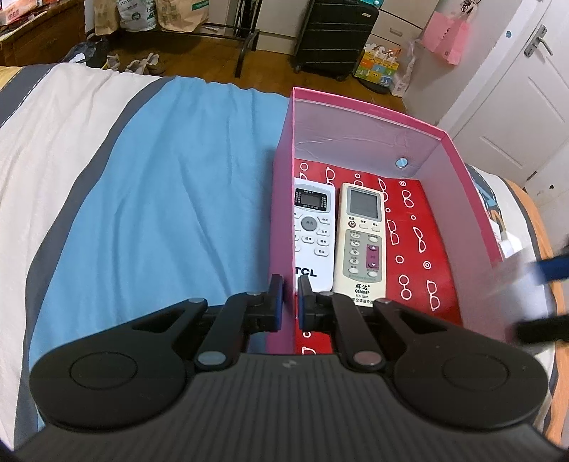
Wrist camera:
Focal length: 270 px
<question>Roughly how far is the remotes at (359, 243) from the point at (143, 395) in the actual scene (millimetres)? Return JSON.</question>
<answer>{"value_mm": 243}</answer>
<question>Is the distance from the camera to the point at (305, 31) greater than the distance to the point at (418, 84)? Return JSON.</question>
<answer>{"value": false}</answer>
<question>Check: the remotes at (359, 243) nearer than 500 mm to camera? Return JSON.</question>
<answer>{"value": true}</answer>
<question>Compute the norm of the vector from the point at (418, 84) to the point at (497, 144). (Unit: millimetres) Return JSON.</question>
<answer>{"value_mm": 617}</answer>
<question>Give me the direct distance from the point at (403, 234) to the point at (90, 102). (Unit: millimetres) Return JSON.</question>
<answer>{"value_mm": 503}</answer>
